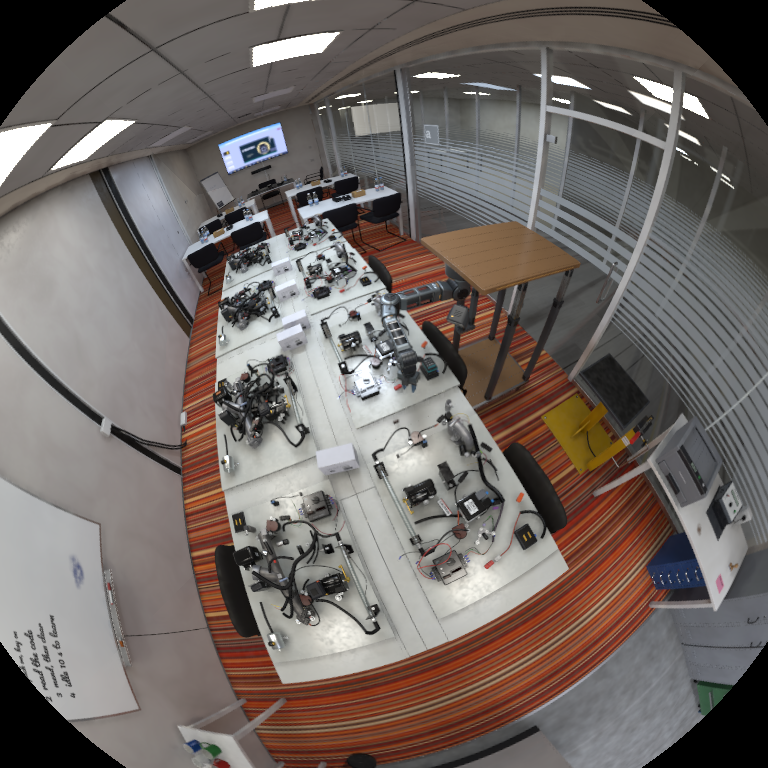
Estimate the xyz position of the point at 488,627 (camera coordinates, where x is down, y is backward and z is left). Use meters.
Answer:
(1.599, -1.242, -0.686)

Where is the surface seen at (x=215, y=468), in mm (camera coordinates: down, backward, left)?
(763, -2121, 1522)

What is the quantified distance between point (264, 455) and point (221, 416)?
342mm

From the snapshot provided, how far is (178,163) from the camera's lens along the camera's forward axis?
3510mm

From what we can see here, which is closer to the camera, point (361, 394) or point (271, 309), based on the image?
point (361, 394)

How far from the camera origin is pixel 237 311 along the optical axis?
194.7 cm

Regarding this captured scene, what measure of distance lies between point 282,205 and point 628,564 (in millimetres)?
9347

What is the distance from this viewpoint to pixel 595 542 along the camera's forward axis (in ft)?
4.63

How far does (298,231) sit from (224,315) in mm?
1488

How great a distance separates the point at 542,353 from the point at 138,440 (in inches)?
147.30

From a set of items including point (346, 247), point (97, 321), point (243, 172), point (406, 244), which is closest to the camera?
point (97, 321)

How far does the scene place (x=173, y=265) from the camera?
3.11 meters

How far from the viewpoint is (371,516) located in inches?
44.88

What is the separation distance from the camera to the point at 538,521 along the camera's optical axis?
100.4cm

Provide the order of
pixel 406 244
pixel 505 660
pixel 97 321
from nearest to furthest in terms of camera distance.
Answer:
1. pixel 505 660
2. pixel 97 321
3. pixel 406 244

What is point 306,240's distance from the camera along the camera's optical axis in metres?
2.69

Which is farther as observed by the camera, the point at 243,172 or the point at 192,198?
the point at 243,172

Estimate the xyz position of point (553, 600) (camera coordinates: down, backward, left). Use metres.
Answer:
(1.491, -1.252, -1.167)

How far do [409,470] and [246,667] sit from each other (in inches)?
81.67

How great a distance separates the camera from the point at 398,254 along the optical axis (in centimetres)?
371.3

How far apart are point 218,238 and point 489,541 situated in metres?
5.07

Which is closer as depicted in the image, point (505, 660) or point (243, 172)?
point (505, 660)

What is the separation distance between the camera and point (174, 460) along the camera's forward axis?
2.07m
